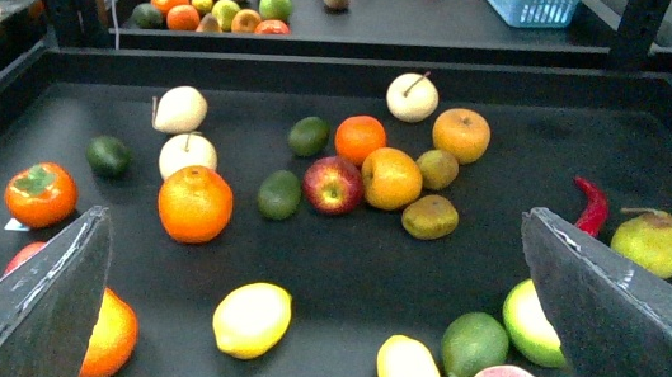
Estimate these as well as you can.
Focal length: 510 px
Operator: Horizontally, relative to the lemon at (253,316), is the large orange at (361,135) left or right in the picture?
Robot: right
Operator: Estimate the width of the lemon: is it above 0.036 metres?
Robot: yes
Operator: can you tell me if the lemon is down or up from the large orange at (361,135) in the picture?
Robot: down
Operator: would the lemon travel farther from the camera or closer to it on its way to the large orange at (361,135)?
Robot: farther
